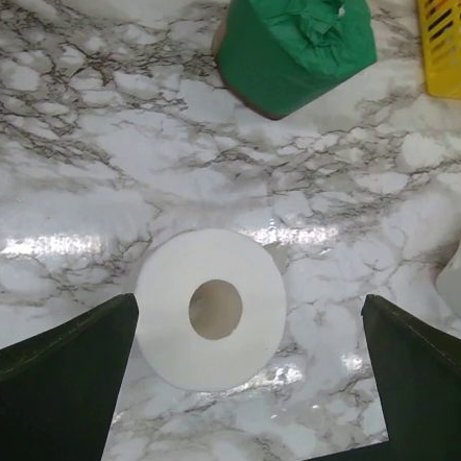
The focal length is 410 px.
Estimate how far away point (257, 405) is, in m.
0.394
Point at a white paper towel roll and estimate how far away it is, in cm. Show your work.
Location: (211, 292)
Opposite edges: (210, 229), (210, 390)
Span in the image = 390 - 229 = 161 px
Real span ≈ 10.4 cm
Distance = focal length × real span / span in the image = 410 × 10.4 / 161 = 26.5 cm
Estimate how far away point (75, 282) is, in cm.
34.1
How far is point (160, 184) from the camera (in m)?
0.375
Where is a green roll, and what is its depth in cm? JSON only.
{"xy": [287, 51], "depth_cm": 31.3}
